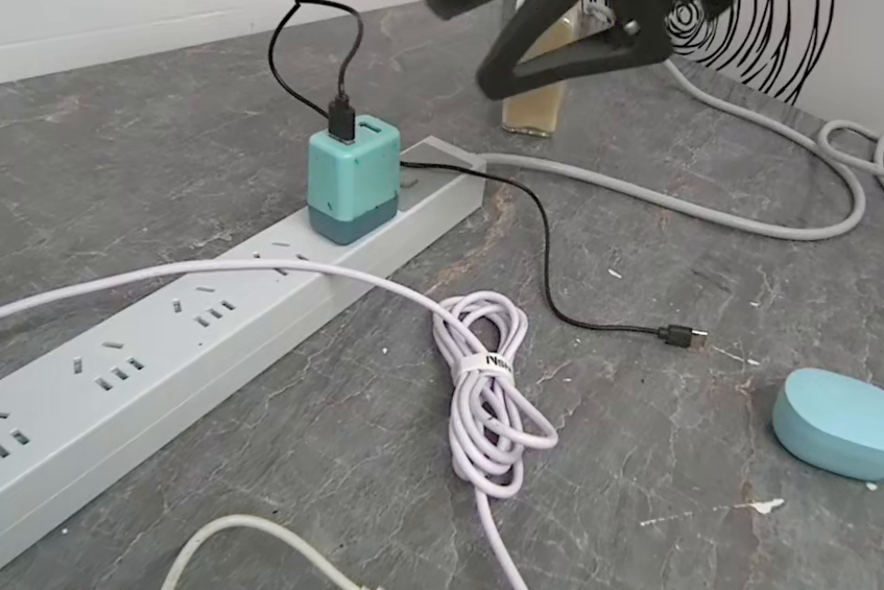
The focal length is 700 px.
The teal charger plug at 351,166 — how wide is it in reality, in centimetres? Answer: Around 4.1 cm, I'd say.
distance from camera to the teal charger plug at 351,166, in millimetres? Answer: The depth is 313 mm.
